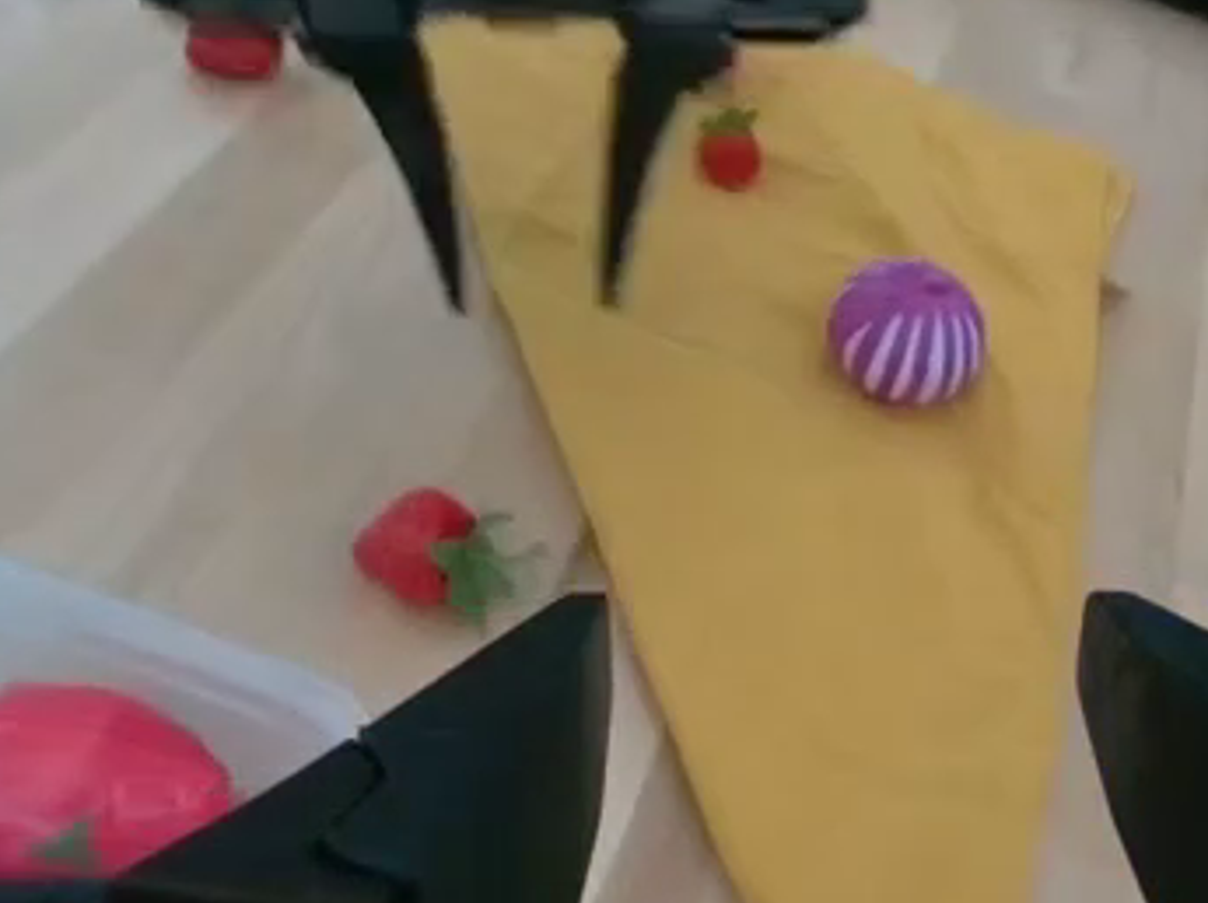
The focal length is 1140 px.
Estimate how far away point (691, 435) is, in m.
0.374
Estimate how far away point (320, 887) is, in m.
0.056
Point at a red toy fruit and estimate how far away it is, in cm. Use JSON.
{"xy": [57, 778], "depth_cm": 23.3}
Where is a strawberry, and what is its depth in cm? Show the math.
Position in the image: (421, 551)
Edges: (373, 525), (512, 582)
Apparent size = √((512 - 373)² + (582 - 525)²) = 150 px
Real size ≈ 4.2 cm
Distance from the camera = focal length × real size / apparent size = 1140 × 4.2 / 150 = 31.9 cm
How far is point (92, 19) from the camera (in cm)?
44.4
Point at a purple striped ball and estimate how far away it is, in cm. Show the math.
Position in the image: (905, 334)
Edges: (828, 332), (985, 332)
Apparent size = 985 - 828 = 157 px
Real size ≈ 5.3 cm
Distance from the camera = focal length × real size / apparent size = 1140 × 5.3 / 157 = 38.5 cm
